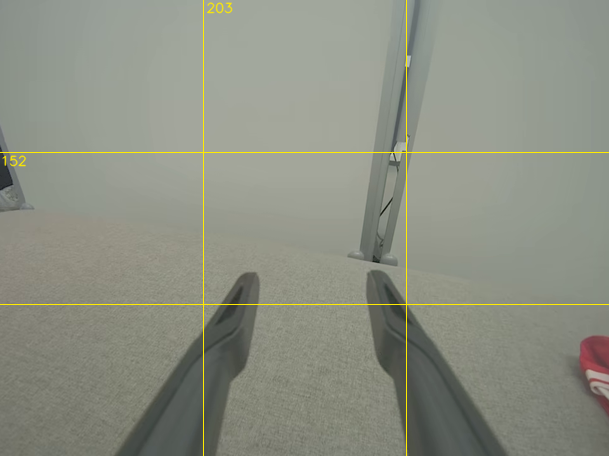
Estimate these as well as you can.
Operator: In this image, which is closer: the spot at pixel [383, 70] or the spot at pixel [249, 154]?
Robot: Checking the spot at pixel [383, 70] against the spot at pixel [249, 154], the one with less depth is the spot at pixel [383, 70].
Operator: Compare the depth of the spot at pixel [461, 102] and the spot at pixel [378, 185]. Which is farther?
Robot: Comparing the spot at pixel [378, 185] and the spot at pixel [461, 102], the more distant object is the spot at pixel [378, 185].
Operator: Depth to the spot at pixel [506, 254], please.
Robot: The range from the camera to the spot at pixel [506, 254] is 62.5 centimeters.
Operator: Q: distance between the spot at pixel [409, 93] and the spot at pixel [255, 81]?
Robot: The vector from the spot at pixel [409, 93] to the spot at pixel [255, 81] has a length of 29.5 centimeters.
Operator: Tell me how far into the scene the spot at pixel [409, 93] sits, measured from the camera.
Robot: The spot at pixel [409, 93] is at a depth of 56.9 centimeters.
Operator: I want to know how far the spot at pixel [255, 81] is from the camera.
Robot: Relative to the camera, the spot at pixel [255, 81] sits at a depth of 61.5 centimeters.
